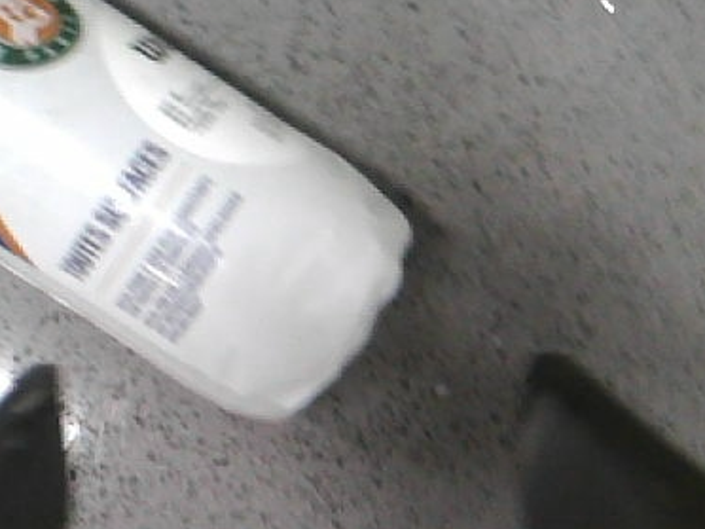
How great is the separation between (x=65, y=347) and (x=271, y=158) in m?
0.100

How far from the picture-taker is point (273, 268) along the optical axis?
0.224 m

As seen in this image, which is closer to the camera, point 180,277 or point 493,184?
point 180,277

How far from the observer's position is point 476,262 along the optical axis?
0.310 meters

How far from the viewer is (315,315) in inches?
8.97

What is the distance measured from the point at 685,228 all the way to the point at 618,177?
29mm

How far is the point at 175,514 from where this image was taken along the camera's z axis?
0.950 ft

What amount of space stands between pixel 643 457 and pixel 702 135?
260 millimetres

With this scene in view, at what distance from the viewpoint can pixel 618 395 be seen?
32.1 centimetres

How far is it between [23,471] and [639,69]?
278mm

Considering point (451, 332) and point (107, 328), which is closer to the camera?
point (107, 328)

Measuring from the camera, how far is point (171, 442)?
0.290 metres

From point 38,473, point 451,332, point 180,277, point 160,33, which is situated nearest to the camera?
point 38,473

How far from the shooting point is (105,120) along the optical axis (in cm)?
21.4

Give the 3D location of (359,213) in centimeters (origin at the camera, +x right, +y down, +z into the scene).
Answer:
(0.2, -1.3, 23.5)

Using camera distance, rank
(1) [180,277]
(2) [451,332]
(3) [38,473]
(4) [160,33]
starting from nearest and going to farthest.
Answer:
(3) [38,473], (1) [180,277], (4) [160,33], (2) [451,332]

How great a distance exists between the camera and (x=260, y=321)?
0.226 metres

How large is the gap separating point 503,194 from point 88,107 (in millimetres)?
150

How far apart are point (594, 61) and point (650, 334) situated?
0.307ft

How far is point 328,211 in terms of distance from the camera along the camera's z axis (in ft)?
0.756

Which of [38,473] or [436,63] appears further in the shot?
[436,63]

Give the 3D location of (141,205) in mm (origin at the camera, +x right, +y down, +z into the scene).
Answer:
(-50, -14, 216)

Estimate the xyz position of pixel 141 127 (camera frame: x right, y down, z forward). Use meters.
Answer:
(-0.050, -0.032, 0.217)
